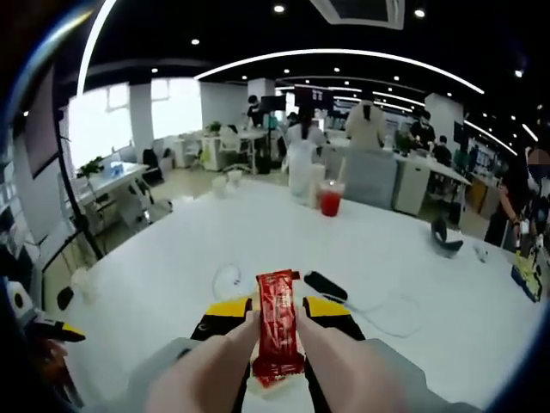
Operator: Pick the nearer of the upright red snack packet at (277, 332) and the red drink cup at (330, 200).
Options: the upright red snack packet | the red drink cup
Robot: the upright red snack packet
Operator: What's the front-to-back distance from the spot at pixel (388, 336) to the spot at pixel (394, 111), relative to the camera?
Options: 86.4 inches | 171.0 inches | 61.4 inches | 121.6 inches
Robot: 171.0 inches
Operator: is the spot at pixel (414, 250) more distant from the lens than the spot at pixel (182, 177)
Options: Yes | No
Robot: No
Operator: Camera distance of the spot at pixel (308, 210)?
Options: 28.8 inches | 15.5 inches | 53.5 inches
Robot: 28.8 inches
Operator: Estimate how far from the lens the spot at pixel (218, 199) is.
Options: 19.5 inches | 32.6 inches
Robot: 32.6 inches
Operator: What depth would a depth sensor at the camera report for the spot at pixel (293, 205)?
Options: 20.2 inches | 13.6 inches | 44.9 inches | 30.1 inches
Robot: 30.1 inches
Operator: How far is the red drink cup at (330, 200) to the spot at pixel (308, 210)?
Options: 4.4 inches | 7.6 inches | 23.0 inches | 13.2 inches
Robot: 4.4 inches
